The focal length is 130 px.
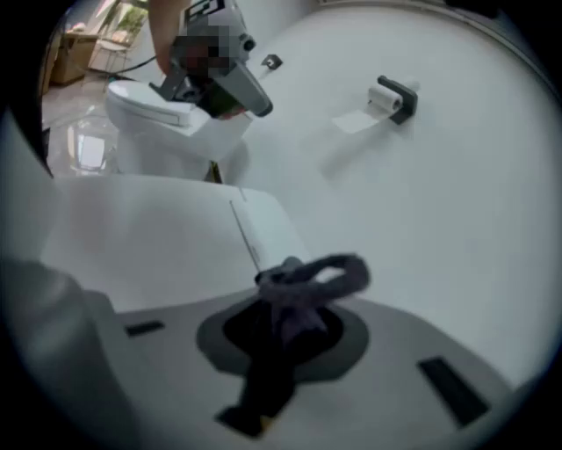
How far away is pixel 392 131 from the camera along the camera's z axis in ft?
1.120

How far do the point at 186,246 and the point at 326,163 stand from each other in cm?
52.6

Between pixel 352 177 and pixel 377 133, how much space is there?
0.203 meters

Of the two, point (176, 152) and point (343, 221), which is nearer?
point (343, 221)

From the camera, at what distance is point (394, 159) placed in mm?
350

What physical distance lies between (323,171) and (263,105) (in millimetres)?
430

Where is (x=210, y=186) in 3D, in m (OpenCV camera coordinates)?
(-0.156, -0.078, 0.261)

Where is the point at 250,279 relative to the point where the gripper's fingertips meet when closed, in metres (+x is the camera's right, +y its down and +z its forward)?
(-0.048, 0.045, 0.106)

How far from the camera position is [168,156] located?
0.517 meters

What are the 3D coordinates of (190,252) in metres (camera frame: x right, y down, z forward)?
(-0.133, 0.043, 0.167)

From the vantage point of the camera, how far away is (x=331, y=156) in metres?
0.479

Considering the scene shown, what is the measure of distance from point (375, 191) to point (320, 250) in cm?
29.2

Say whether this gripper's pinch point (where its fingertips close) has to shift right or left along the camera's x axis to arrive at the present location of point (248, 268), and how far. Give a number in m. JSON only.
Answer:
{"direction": "left", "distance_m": 0.054}

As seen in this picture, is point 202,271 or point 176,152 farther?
point 176,152

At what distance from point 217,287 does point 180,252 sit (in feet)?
0.237

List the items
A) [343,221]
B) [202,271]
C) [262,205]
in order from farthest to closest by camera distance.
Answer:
[343,221] → [262,205] → [202,271]

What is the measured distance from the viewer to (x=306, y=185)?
0.543 meters

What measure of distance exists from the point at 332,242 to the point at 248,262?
1.130 ft

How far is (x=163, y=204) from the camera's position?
16.8cm

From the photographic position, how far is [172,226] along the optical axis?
165mm

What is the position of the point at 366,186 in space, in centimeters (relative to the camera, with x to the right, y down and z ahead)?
(29.1, -12.4, 40.7)

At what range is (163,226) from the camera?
6.10 inches

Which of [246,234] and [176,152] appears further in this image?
[176,152]

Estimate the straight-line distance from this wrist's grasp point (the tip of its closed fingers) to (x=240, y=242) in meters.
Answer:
0.155

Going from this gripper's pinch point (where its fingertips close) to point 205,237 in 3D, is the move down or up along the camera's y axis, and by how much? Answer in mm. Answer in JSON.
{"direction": "up", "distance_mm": 29}

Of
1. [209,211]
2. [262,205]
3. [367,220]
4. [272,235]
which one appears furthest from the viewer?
[367,220]

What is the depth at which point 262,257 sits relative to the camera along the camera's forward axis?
0.257 meters
